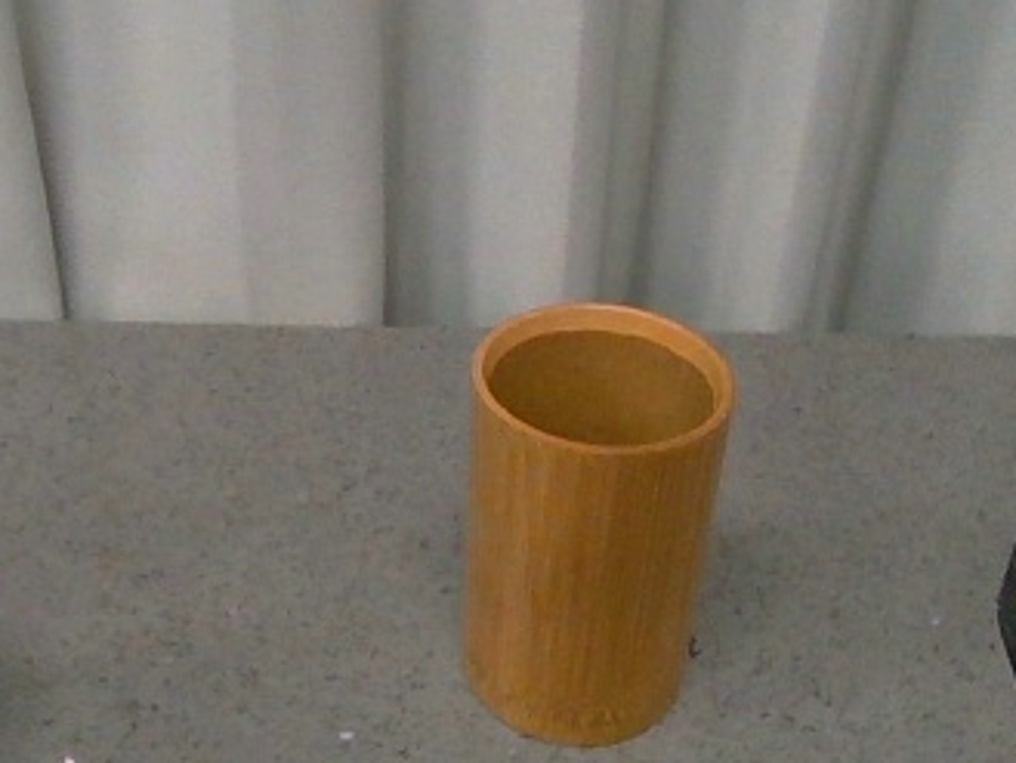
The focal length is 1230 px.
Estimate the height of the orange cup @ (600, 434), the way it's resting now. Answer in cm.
12.9 cm
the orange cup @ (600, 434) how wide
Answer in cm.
7.6 cm
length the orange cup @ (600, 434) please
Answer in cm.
14.9 cm
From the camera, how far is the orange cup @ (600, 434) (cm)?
44.0 cm
